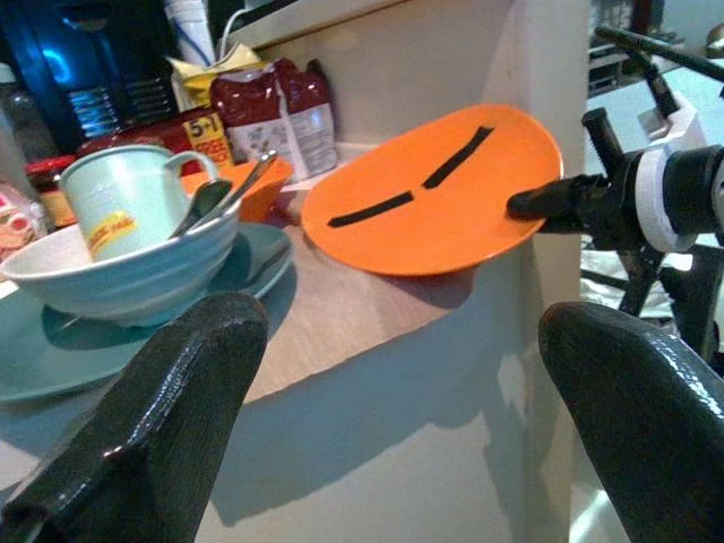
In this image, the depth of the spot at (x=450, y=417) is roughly 21.6 in.
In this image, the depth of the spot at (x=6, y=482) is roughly 10.3 in.
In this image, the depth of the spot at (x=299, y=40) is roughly 29.3 in.
